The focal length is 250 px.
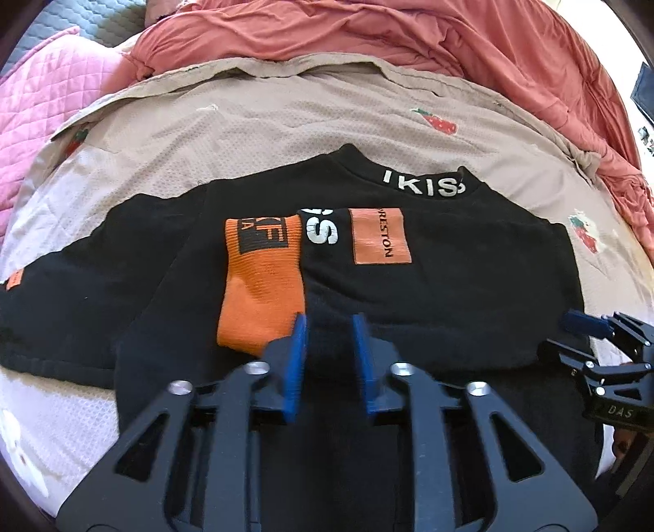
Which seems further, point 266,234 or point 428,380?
point 266,234

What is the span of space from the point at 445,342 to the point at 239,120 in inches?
11.37

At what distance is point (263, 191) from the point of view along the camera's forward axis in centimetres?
18.5

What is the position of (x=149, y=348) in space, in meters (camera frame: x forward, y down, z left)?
(0.114, 0.050, 0.103)

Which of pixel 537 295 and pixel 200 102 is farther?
pixel 200 102

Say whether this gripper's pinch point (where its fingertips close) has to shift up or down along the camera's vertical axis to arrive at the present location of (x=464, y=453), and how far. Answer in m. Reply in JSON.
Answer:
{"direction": "down", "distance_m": 0.022}

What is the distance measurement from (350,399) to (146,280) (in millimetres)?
149

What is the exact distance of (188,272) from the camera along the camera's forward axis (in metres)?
0.146

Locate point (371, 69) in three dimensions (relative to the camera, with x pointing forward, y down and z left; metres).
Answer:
(0.326, -0.319, -0.075)

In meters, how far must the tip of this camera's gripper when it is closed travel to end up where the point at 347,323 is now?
0.012

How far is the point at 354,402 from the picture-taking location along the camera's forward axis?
12.0 cm

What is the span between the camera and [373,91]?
319 millimetres

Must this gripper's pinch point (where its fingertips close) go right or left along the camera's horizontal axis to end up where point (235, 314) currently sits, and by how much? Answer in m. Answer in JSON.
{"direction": "left", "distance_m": 0.046}

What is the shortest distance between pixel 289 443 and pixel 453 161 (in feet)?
0.988

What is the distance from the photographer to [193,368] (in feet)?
0.374

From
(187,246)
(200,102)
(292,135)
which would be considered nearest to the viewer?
(187,246)

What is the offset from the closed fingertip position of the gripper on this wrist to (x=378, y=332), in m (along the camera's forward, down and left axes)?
(0.001, 0.004, -0.028)

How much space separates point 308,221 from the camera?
15.8 cm

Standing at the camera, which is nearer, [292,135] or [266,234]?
[266,234]

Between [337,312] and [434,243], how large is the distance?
9.6 centimetres

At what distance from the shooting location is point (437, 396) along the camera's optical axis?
6.5 cm

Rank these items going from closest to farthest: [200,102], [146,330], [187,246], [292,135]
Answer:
1. [146,330]
2. [187,246]
3. [292,135]
4. [200,102]

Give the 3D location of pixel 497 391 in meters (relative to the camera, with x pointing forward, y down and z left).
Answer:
(0.125, 0.088, -0.115)

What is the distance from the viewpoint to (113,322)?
0.392ft

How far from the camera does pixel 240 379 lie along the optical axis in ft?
0.237

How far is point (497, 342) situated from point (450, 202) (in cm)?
12.7

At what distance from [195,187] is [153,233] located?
0.188ft
